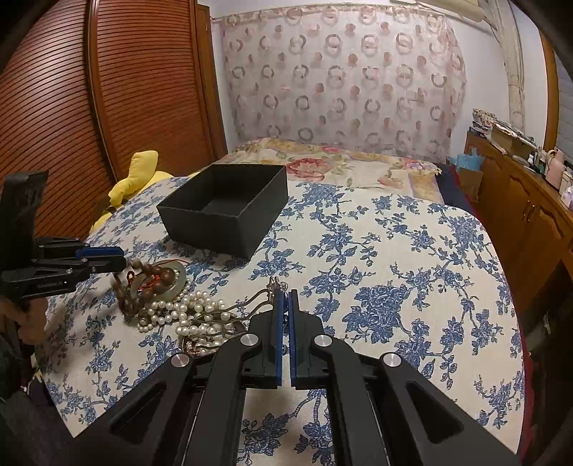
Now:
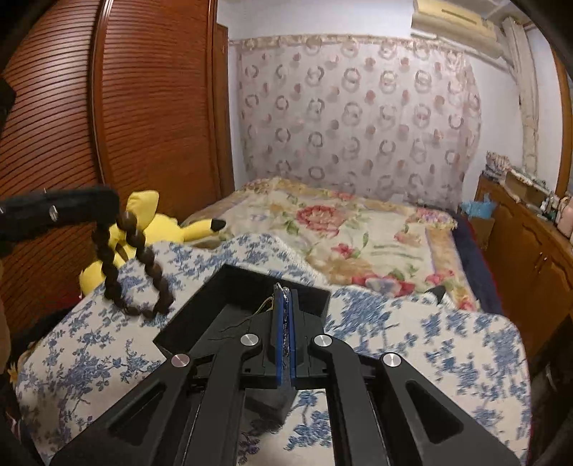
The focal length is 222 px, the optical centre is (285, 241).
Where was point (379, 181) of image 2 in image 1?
[367, 139]
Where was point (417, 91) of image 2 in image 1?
[398, 52]
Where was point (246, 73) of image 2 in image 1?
[231, 47]
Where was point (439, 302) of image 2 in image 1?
hidden
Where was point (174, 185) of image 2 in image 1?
[170, 151]
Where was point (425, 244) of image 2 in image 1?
[408, 186]
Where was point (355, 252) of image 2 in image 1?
hidden
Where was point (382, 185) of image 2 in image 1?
[370, 142]
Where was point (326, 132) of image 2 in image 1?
[312, 95]
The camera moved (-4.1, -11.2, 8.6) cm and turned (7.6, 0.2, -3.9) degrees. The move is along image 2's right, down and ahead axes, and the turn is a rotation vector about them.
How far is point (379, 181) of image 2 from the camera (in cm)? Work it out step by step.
Same point in image 1: (367, 139)
Lens distortion: too large to triangulate
Depth ≈ 184.1 cm
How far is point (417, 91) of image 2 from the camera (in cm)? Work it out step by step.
Same point in image 1: (398, 52)
Lens distortion: too large to triangulate
Depth ≈ 128.1 cm
